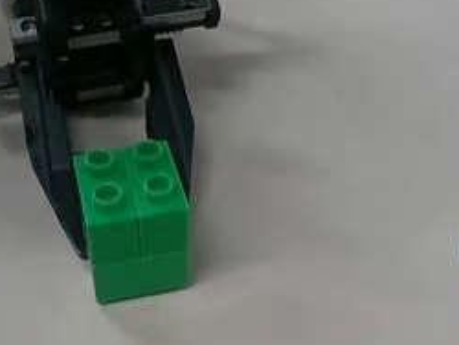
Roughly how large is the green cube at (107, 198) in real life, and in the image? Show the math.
Physical size ≈ 3.4 cm
Edges: (99, 151), (118, 262)
Size in the image = √((118 - 99)² + (262 - 151)²) = 113 px
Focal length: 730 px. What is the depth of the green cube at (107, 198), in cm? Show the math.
Depth = focal length · physical size / size in the image = 730 · 3.4 / 113 = 22.0 cm
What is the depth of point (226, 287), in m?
0.237
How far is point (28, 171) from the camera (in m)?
0.272
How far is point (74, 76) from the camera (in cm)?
27.9
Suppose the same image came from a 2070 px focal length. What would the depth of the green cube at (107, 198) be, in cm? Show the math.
Depth = focal length · physical size / size in the image = 2070 · 3.4 / 113 = 62.3 cm
